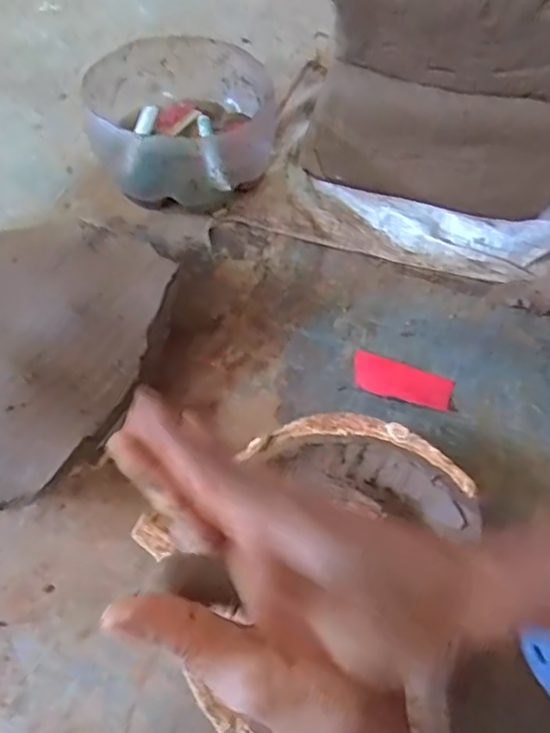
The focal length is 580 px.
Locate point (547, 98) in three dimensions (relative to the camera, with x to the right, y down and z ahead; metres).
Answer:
(0.299, -0.294, 0.631)

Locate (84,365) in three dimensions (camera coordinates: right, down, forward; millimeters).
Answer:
(-187, -1, 564)

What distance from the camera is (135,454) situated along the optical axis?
0.27m

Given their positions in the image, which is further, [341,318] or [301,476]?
[341,318]

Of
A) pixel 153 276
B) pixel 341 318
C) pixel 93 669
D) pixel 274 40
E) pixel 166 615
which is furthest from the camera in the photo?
pixel 274 40

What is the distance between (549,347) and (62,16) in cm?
101.1

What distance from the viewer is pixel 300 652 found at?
8.88 inches

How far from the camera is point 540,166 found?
718 mm

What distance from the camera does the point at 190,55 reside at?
32.42 inches

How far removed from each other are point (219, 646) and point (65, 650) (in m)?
0.34

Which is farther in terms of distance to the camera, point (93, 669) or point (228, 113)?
point (228, 113)

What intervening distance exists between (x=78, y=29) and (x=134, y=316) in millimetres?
750

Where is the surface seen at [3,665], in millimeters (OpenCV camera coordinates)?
(-227, 249, 480)

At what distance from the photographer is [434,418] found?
2.021 feet

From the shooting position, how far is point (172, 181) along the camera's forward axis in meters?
0.71

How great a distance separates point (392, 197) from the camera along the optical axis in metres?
0.77

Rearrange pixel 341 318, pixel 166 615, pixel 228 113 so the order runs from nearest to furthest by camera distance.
pixel 166 615 < pixel 341 318 < pixel 228 113

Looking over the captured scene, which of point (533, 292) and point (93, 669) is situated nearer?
point (93, 669)

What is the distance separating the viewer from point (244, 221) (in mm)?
766

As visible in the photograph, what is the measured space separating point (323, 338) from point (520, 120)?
336mm

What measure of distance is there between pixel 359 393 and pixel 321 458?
0.424ft

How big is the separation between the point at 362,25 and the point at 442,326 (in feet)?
1.12

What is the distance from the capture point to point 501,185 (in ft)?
2.46
